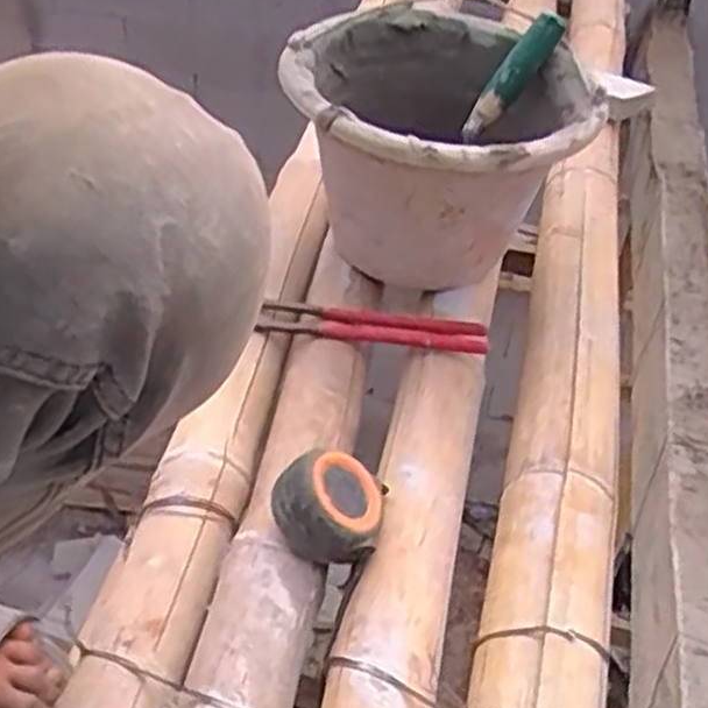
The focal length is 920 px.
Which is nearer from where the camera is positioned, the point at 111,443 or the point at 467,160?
the point at 111,443

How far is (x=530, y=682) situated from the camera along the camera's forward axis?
0.516m

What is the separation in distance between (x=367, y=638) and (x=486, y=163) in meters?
0.334

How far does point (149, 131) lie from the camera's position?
277mm

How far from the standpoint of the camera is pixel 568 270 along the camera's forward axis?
0.834 meters

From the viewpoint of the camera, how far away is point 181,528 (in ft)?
1.947

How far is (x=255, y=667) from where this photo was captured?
1.679ft

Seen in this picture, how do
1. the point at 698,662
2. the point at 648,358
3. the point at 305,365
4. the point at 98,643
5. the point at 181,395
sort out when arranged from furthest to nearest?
the point at 648,358 > the point at 698,662 > the point at 305,365 > the point at 98,643 > the point at 181,395

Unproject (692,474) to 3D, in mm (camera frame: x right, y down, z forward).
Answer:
(559, 199, 1516)

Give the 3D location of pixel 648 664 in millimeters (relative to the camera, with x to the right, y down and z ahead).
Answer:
(451, 476, 1399)

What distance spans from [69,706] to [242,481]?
0.191 meters

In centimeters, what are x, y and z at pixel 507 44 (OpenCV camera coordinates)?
(13.5, -27.3, 82.6)

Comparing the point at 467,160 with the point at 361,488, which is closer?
the point at 361,488

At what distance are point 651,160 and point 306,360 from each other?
6.178 feet

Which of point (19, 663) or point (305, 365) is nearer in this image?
point (19, 663)

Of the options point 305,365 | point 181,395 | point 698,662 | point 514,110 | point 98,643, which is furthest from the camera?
point 698,662

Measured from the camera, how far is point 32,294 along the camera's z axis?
263 millimetres

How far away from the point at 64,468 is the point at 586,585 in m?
0.356

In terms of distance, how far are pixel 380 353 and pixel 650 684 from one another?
890 millimetres

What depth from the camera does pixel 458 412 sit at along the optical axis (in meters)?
0.680

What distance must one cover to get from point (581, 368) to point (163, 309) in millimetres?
503

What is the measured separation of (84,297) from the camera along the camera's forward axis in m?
0.264

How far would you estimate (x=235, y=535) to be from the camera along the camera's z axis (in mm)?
604
